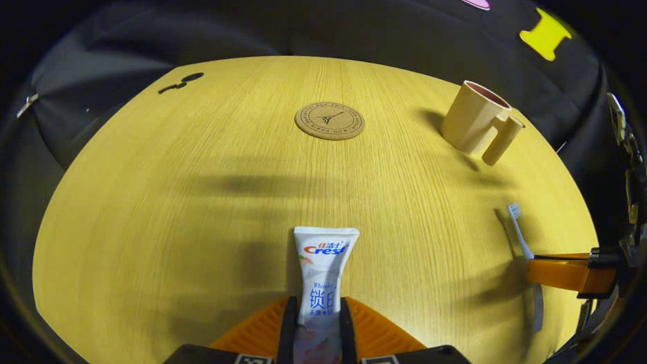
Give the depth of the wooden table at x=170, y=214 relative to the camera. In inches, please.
Depth: 6.9in.
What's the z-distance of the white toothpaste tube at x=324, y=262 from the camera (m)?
I'd say 0.135m.
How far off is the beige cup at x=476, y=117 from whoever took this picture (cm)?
The depth is 23.8cm.
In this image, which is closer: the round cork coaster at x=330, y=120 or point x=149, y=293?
I'd say point x=149, y=293.
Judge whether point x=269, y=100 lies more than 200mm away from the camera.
Yes.
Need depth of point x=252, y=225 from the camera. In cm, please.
I'd estimate 18.0cm.
